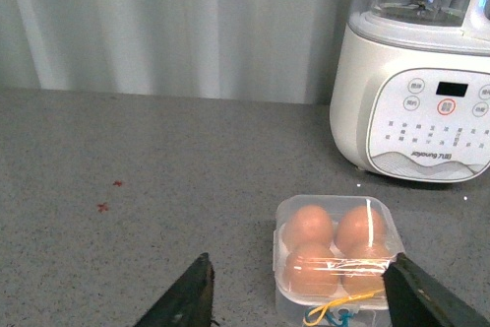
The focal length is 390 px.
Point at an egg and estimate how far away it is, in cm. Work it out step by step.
Position in the image: (309, 272)
Edge pixels: (310, 242), (310, 294)
Size in the image = 294 - 242 = 52 px
Real size ≈ 3.8 cm
Distance from the camera = focal length * real size / size in the image = 390 * 3.8 / 52 = 28.5 cm
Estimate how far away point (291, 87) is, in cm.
70.0
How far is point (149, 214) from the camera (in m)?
0.416
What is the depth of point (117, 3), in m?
0.633
